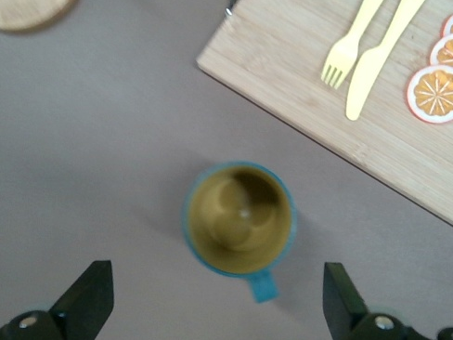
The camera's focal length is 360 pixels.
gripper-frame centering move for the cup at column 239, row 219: right 0.4 inches / down 1.0 inches
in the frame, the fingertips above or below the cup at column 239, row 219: below
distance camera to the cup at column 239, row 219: 13.9 inches
